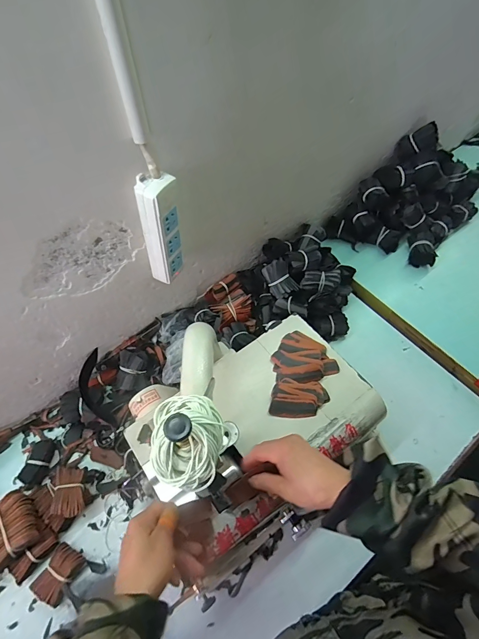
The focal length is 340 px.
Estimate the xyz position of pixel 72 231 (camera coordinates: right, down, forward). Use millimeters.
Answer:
(-216, -113, 436)

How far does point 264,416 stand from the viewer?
1.633 feet

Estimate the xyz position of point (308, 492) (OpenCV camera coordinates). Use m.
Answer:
(0.074, 0.186, 0.361)

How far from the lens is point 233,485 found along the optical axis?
430mm

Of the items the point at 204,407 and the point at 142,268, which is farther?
the point at 142,268

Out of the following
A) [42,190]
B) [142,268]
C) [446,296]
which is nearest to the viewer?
[42,190]

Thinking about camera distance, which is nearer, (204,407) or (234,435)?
(204,407)

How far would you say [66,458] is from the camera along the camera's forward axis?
1.973 ft

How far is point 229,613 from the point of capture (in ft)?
1.61

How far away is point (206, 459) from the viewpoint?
0.948ft

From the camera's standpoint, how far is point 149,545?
34.9 centimetres

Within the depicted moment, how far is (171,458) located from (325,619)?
288mm

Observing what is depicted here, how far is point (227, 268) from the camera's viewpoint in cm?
71.4

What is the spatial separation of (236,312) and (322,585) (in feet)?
1.52

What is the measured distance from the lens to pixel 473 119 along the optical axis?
0.99 m

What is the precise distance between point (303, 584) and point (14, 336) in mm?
561

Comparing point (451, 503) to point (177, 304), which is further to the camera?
point (177, 304)

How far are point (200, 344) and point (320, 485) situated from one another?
21.4 cm

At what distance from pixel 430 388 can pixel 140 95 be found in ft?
2.21

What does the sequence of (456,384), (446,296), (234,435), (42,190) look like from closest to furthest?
(42,190) → (234,435) → (456,384) → (446,296)

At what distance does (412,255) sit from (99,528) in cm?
83.2

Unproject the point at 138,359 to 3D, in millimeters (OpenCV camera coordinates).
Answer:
(-186, 73, 618)

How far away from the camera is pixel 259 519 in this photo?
0.43 meters
